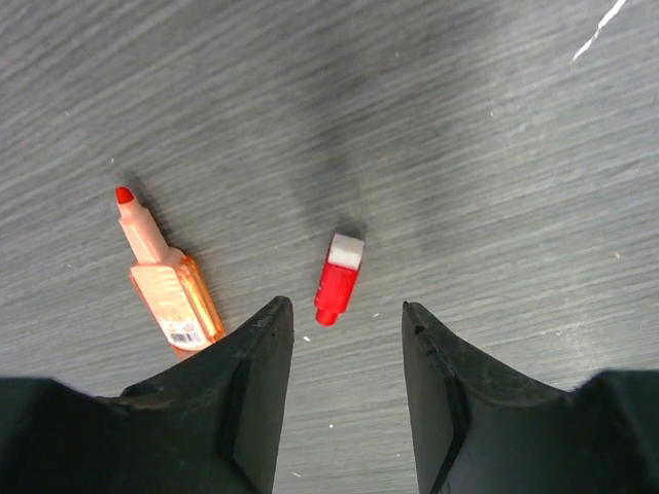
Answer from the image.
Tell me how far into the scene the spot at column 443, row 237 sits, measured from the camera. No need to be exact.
0.16 metres, roughly.

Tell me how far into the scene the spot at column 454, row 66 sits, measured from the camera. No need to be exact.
0.12 metres, roughly.

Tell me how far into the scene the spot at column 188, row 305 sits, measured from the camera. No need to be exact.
0.18 metres, roughly.

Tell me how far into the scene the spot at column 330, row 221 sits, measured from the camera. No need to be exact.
0.16 metres, roughly.

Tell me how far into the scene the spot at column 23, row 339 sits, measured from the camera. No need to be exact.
0.24 metres, roughly.

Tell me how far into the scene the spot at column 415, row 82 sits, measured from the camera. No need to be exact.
0.13 metres, roughly.

